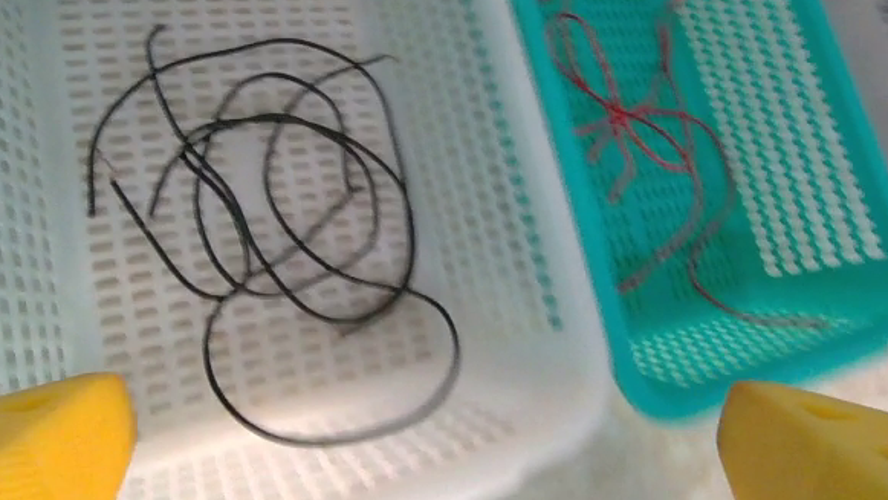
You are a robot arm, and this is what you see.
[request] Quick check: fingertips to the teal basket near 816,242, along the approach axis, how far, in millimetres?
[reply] 302 mm
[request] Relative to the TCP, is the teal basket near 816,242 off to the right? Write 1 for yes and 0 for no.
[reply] 1
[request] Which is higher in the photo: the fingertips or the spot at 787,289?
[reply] the spot at 787,289
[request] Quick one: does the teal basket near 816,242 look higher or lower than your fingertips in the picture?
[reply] higher
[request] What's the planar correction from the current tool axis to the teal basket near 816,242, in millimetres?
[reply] right: 282 mm; down: 150 mm
